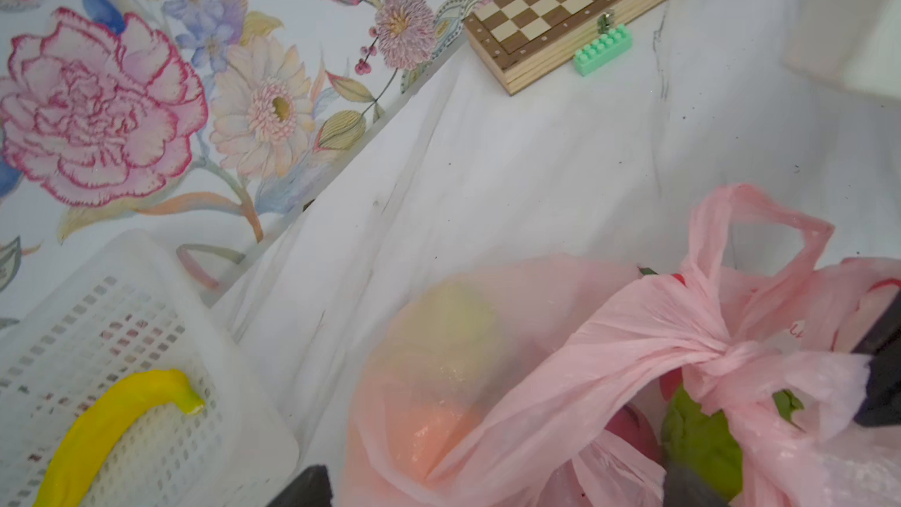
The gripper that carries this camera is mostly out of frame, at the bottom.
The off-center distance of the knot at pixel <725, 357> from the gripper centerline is 7.9 centimeters to the right.
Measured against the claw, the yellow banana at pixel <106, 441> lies left.
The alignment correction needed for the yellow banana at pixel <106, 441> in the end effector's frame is 34.9 centimeters to the left and 20.0 centimeters down.
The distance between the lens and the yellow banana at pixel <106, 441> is 35.0 centimeters.
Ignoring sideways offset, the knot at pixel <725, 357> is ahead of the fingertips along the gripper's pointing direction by 4.6 centimeters.
